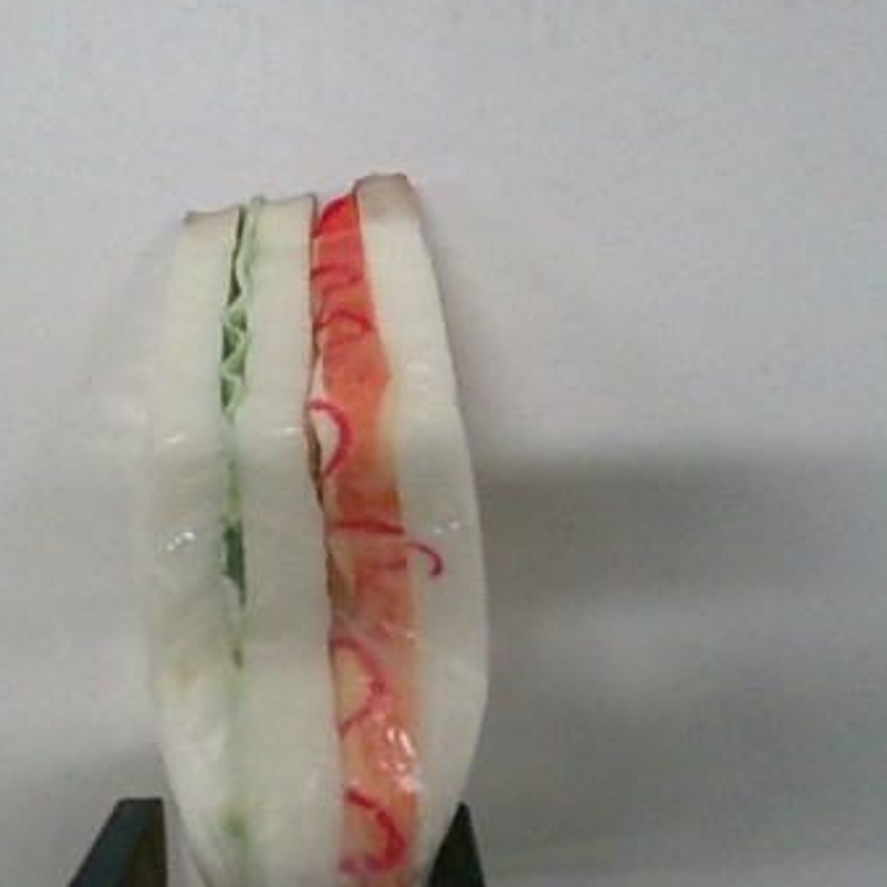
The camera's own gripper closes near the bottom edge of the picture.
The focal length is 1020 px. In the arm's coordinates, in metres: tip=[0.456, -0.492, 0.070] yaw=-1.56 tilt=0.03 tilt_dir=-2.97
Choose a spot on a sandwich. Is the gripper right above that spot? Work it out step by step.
Sandwich: pixel (313, 565)
Going straight down, the gripper lands at: (296, 851)
Error right in the image ≈ 0.004 m
Error up in the image ≈ 0.049 m
Image right, in the arm's axes = (cos(yaw), sin(yaw)) = (cos(-1.56), sin(-1.56)) = (0.011, -1.000)
Image up, in the arm's axes = (-sin(yaw), cos(yaw)) = (1.000, 0.011)
Move = error right · image right + error up · image up = 0.004 · (0.011, -1.000) + 0.049 · (1.000, 0.011) = (0.049, -0.003) m
Target = tip + move = (0.456, -0.492) + (0.049, -0.003) = (0.505, -0.495) m
Distance to move = √(0.049² + (-0.003)²) = 0.049 m
Lined up (within 0.02 m)? 0.049 ≥ 0.02, so no
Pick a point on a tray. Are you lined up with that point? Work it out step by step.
Tray: pixel (835, 198)
Going straight down, the gripper lands at: (296, 851)
Error right in the image ≈ 0.106 m
Error up in the image ≈ 0.107 m
Image right, in the arm's axes = (cos(yaw), sin(yaw)) = (cos(-1.56), sin(-1.56)) = (0.011, -1.000)
Image up, in the arm's axes = (-sin(yaw), cos(yaw)) = (1.000, 0.011)
Move = error right · image right + error up · image up = 0.106 · (0.011, -1.000) + 0.107 · (1.000, 0.011) = (0.108, -0.105) m
Target = tip + move = (0.456, -0.492) + (0.108, -0.105) = (0.564, -0.597) m
Distance to move = √(0.108² + (-0.105)²) = 0.151 m
Lined up (within 0.02 m)? 0.151 ≥ 0.02, so no
